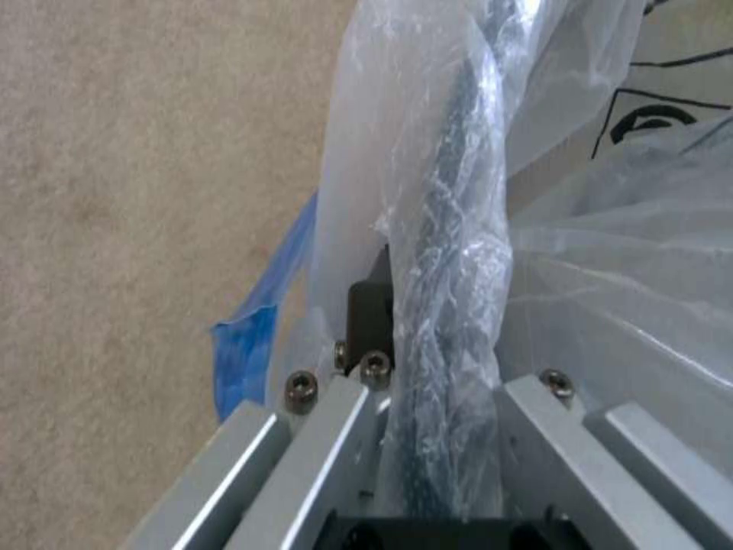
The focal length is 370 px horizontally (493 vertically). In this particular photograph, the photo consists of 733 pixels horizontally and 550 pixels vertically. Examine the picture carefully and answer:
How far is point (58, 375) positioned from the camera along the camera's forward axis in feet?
1.209

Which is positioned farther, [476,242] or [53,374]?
[53,374]

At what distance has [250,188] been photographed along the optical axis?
0.424m

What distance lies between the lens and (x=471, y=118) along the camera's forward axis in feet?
0.344

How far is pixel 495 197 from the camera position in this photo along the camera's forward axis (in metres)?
0.103

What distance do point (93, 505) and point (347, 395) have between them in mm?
404

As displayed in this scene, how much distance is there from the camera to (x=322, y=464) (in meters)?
0.072

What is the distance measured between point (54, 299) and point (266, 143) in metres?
0.250

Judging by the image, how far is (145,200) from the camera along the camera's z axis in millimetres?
404

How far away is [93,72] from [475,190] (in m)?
0.480

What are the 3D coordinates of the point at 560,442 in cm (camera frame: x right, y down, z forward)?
(4.0, 2.5, 7.5)

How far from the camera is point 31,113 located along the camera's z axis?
0.396 meters

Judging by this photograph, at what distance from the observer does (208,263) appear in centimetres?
40.6

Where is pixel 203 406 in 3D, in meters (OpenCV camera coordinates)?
(-0.169, 0.102, 0.387)

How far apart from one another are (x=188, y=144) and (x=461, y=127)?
0.396 meters

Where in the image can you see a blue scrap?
[256, 337]

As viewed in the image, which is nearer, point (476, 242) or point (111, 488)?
point (476, 242)

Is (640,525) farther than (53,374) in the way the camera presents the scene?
No
